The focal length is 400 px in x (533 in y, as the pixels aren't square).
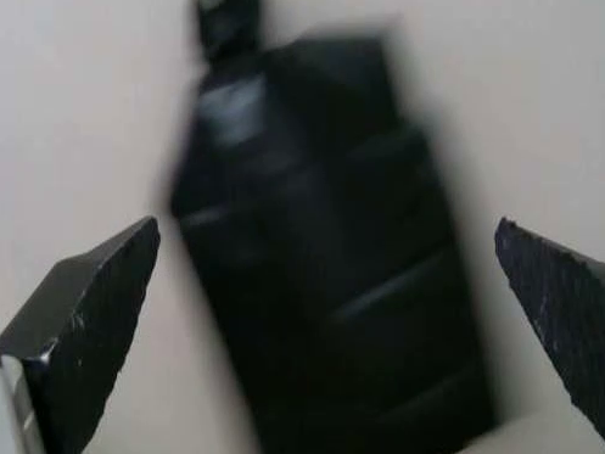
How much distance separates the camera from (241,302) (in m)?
0.45

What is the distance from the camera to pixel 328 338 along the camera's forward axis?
1.425 ft

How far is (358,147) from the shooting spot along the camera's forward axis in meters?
0.37

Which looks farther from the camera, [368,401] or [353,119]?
[368,401]

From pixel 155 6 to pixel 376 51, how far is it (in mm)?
223

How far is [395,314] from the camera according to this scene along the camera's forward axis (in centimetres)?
40.5

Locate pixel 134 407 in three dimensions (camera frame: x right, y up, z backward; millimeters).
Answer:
(-260, -209, -599)

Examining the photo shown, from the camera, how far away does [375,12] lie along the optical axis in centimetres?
35.0

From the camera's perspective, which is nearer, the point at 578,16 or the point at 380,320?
the point at 578,16

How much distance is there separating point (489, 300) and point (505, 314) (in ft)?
0.06

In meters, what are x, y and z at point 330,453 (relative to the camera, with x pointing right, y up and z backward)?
(0.033, -0.205, -0.481)

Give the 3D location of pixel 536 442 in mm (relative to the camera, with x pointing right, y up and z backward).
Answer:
(250, -173, -436)

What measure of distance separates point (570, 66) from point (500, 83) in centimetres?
5.0

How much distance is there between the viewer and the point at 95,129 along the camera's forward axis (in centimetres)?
45.2

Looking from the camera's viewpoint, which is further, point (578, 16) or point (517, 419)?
point (517, 419)

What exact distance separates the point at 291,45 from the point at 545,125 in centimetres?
22.6

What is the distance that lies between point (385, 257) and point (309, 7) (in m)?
0.19

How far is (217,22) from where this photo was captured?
34.5 cm

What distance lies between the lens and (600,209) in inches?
14.08

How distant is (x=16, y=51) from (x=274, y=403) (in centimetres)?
43.6

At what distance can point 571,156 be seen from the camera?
1.149 ft
